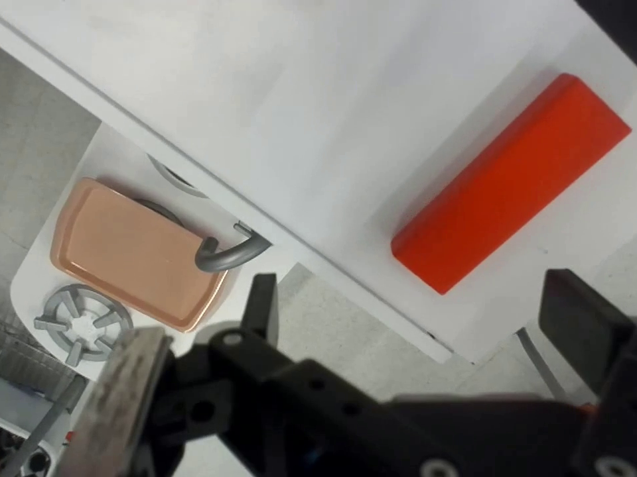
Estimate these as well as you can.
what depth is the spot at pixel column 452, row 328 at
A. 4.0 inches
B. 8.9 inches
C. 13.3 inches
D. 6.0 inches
B
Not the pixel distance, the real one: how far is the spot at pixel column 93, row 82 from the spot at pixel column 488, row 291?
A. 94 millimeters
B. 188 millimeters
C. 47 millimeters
B
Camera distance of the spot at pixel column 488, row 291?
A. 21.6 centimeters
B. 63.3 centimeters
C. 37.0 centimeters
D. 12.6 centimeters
A
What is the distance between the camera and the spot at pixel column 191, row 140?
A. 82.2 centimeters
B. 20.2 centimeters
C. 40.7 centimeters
B
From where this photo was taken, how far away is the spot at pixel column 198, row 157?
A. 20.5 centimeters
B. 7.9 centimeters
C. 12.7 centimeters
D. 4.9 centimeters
A
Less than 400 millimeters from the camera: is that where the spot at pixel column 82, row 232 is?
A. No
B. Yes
A
